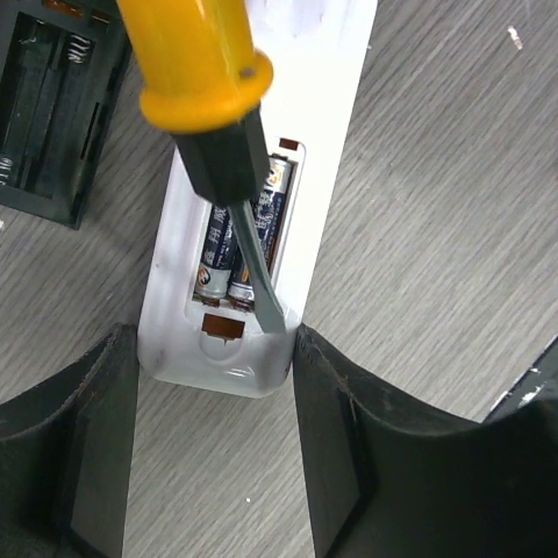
Question: Compute the distance between the fingertips and the white remote at pixel (x=330, y=141). (Unit: mm) A rough figure will do. Spell it out.
Answer: Seventy millimetres.

